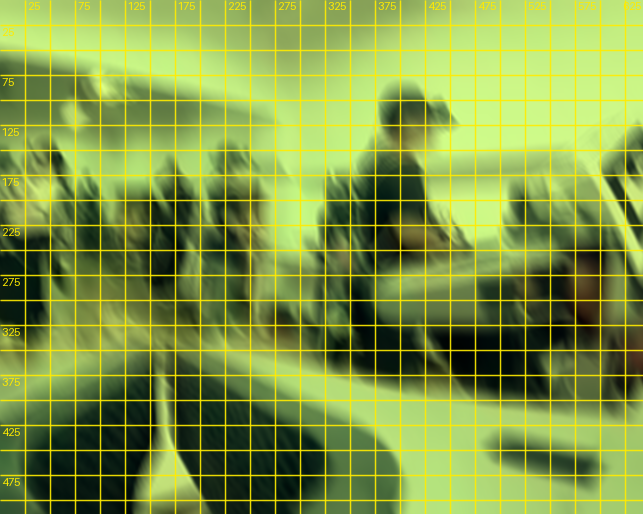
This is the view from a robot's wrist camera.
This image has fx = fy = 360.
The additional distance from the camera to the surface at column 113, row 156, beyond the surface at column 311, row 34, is ninety-one centimetres.
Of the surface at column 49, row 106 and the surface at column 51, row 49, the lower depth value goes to the surface at column 51, row 49.
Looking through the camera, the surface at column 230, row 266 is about two hundred ninety-seven centimetres away.
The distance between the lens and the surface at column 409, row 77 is two hundred seventy-eight centimetres.
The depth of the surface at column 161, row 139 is four hundred fifty centimetres.
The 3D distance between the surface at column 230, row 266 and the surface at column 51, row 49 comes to two hundred twenty-six centimetres.
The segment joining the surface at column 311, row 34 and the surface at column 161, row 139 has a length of two hundred fifty-seven centimetres.
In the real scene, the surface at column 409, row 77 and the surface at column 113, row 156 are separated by three hundred seventy-four centimetres, point to point.
